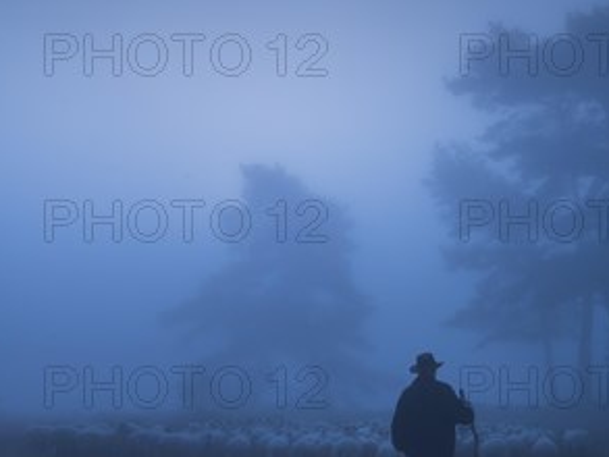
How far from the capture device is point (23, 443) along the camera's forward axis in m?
20.2

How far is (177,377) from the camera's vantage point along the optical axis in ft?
148

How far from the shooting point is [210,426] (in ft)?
67.2

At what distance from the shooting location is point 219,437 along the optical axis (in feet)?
57.7

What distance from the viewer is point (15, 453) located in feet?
61.9

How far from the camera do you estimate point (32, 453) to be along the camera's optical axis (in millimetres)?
18148

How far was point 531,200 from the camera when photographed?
34.6 meters

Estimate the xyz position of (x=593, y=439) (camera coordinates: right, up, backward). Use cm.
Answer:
(590, -433, -2037)

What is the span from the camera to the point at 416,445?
11.0 metres

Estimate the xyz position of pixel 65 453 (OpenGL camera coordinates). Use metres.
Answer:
(-4.11, -3.88, -16.58)

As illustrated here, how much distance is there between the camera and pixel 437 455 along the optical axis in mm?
10842
